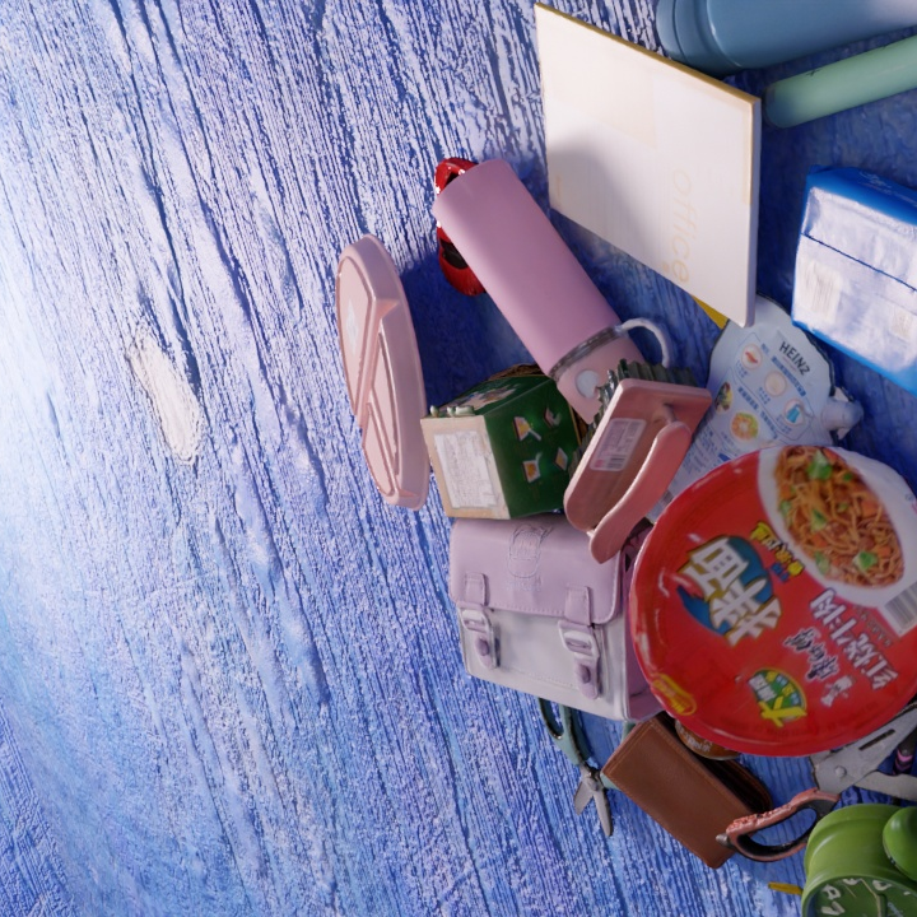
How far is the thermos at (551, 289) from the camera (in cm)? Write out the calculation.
Edges: (463, 172), (617, 368)
Physical size across the view ≈ 17.4 cm
Size in the image = √((617 − 463)² + (368 − 172)²) = 249 px
Focal length ≈ 1170 px
Depth = focal length × physical size / size in the image = 1170 × 17.4 / 249 = 81.8 cm
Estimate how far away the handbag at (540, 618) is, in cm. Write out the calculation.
Edges: (448, 576), (630, 576)
Physical size across the view ≈ 14.1 cm
Size in the image = 630 − 448 = 182 px
Depth = focal length × physical size / size in the image = 1170 × 14.1 / 182 = 90.6 cm
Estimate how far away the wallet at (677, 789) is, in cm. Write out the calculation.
Edges: (611, 754), (733, 855)
Physical size across the view ≈ 12.2 cm
Size in the image = √((733 − 611)² + (855 − 754)²) = 158 px
Depth = focal length × physical size / size in the image = 1170 × 12.2 / 158 = 90.3 cm
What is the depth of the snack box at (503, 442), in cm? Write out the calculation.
Edges: (422, 431), (586, 431)
Physical size across the view ≈ 12.2 cm
Size in the image = 586 − 422 = 164 px
Depth = focal length × physical size / size in the image = 1170 × 12.2 / 164 = 87.0 cm
